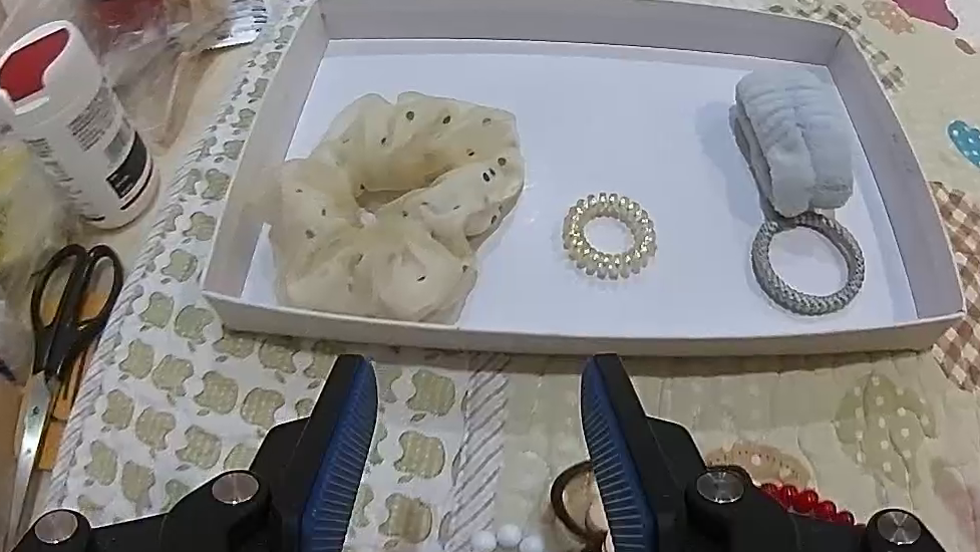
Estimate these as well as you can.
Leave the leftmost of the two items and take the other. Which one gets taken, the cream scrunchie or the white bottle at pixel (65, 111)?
the cream scrunchie

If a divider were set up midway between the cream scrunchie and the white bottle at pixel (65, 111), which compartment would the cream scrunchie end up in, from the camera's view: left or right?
right

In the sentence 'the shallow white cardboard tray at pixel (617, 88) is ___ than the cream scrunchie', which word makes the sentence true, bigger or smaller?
bigger

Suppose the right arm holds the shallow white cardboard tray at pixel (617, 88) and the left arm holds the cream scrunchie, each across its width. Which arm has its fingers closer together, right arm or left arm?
left arm

